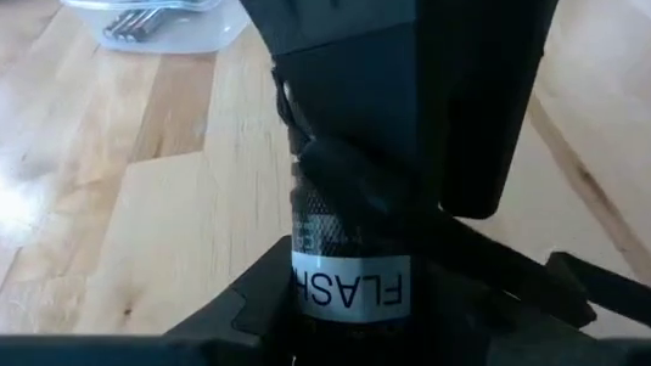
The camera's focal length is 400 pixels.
How far off is the spot at pixel (235, 13) from the spot at pixel (594, 260), in inches?
Answer: 10.6
Give me the depth of the spot at pixel (228, 277). In inches, please.
Answer: 6.3
Is the spot at pixel (110, 0) less than 20 in away from where the picture was taken? Answer yes or no.
Answer: yes
From where this photo was taken, how far away is the spot at pixel (435, 186), in inches?
Answer: 2.6
